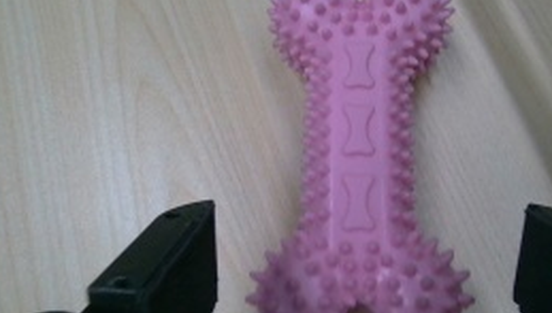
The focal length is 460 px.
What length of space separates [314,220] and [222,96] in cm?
6.7

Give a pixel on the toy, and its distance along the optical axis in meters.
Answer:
(361,158), 0.124 meters

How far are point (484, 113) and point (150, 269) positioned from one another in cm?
12.8

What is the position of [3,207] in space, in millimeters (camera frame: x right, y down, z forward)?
(-91, 18, 164)

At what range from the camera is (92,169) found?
0.165 meters

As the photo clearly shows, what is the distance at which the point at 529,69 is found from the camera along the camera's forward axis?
0.521 feet

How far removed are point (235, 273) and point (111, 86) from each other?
83 mm

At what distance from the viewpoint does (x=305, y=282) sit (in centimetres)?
11.3

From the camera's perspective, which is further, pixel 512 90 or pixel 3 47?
pixel 3 47

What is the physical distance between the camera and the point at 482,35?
0.166m

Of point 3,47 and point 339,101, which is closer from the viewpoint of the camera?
point 339,101

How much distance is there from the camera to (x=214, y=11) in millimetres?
183

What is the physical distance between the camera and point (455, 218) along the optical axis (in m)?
0.143

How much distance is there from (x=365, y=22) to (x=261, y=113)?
1.86 inches

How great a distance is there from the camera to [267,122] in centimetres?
16.4

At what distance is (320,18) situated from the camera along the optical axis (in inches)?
5.66

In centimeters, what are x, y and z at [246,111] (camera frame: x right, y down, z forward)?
(-1.0, -1.5, 16.6)
